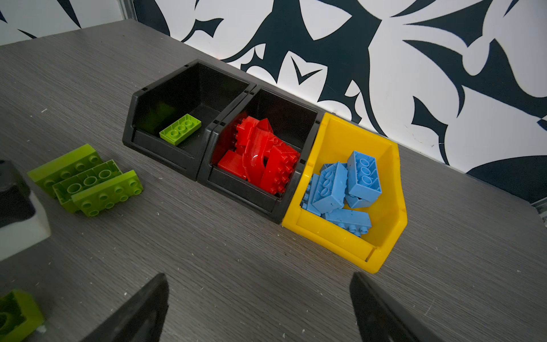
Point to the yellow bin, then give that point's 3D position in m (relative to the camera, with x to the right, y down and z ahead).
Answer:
[325, 238], at (0.070, 0.071, 0.220)

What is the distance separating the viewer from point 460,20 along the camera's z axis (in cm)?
33.5

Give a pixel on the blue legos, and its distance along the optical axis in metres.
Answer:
(344,187), 0.234 metres

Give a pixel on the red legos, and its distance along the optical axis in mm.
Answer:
(259, 160), 257 mm

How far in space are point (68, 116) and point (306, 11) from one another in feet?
1.62

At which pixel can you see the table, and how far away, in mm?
(473, 237), 315 mm

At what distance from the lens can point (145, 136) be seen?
263 millimetres

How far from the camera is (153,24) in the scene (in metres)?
0.60

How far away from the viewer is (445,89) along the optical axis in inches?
15.38

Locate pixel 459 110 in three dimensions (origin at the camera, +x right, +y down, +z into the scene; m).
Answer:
(0.405, -0.119, 0.397)

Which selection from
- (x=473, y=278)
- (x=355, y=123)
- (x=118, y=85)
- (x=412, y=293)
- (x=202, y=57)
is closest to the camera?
(x=412, y=293)

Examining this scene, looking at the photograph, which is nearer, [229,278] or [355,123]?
[229,278]

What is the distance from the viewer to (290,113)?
0.32m

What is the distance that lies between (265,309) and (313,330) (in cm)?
5.3

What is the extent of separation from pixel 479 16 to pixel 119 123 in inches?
25.05

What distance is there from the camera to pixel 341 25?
405mm

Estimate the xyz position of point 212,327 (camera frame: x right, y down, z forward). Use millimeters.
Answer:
(-51, 142, 187)

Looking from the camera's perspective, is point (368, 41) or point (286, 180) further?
point (368, 41)

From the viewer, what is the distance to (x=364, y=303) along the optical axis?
83 mm

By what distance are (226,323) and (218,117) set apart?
8.58 inches

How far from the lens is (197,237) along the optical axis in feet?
0.78
